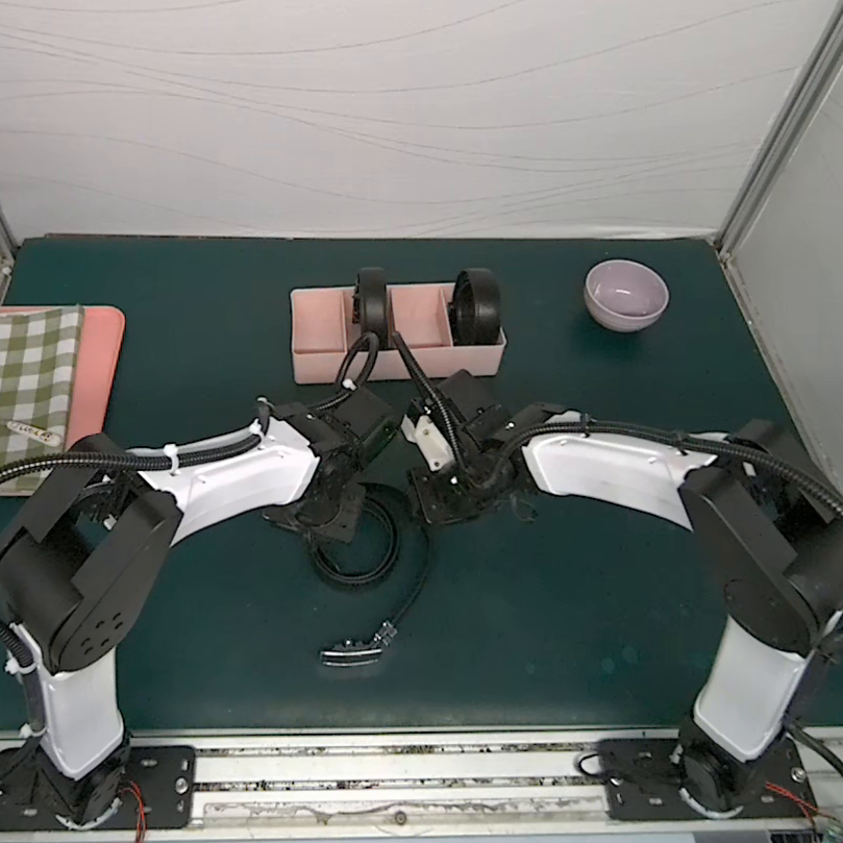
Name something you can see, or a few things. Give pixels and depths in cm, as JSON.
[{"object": "black leather belt", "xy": [369, 306], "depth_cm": 98.5}, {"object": "purple small bowl", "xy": [620, 295], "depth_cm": 113.8}]
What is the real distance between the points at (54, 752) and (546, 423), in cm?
49.7
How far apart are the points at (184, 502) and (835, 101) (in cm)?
101.4
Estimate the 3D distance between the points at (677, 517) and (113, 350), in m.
0.788
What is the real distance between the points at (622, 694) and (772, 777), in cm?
14.9
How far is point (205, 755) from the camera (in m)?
0.783
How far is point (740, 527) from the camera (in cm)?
49.4
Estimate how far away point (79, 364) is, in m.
1.078
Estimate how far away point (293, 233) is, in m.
1.247
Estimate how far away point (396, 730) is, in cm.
80.2
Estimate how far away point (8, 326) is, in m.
1.113
